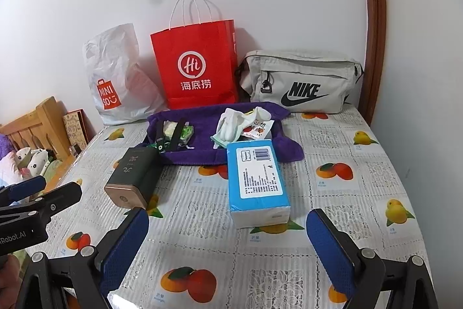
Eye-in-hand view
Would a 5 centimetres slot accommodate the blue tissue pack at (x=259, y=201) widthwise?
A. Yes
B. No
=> B
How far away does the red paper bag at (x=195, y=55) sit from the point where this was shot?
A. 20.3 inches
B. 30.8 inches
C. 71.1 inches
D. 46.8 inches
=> A
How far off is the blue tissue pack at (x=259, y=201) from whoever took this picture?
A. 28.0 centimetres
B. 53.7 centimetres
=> A
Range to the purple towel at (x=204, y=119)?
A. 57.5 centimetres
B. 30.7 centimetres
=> A
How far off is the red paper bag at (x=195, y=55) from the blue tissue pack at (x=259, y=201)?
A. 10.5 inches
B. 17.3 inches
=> B
